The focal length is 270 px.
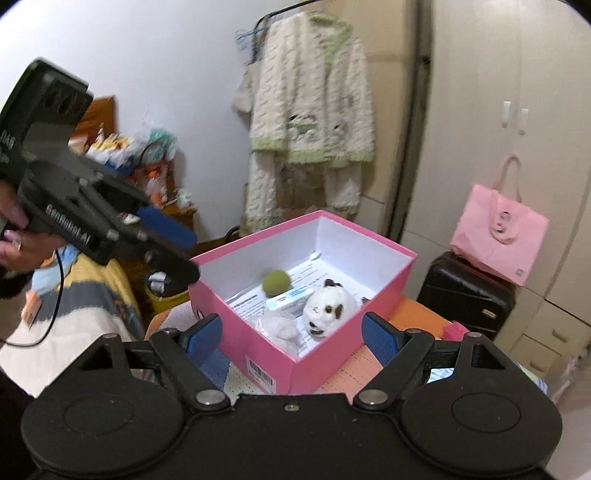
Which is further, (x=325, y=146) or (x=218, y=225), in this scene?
(x=218, y=225)

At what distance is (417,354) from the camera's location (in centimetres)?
7.7

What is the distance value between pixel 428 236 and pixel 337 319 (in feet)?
2.858

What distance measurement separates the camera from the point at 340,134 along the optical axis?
1.077m

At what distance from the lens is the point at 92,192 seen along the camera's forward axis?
0.470ft

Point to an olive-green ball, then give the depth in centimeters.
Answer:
[276,283], 44.4 centimeters

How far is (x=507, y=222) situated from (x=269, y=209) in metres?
0.925

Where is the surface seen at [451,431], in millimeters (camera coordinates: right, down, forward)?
(31, 34, 39)

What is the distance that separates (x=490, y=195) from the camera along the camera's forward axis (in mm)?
759

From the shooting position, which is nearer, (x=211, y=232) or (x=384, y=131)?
(x=384, y=131)

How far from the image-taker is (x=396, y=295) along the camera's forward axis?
1.347 ft

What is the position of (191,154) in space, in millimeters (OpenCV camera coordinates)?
(-550, -553, 1378)

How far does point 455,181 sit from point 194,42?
1.394m

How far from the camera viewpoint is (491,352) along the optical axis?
2.64 inches

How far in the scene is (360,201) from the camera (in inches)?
54.28

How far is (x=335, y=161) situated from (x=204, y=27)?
102.3 cm

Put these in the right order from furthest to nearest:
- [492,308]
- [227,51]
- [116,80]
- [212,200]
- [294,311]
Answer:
[212,200] > [227,51] > [116,80] > [492,308] > [294,311]

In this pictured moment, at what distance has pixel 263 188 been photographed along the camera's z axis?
3.550ft

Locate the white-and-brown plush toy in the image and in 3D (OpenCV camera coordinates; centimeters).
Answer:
(329,307), at (5.1, 6.9, 35.9)

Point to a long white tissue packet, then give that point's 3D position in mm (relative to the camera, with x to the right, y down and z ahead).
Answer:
(289, 297), at (-2, 62, 399)
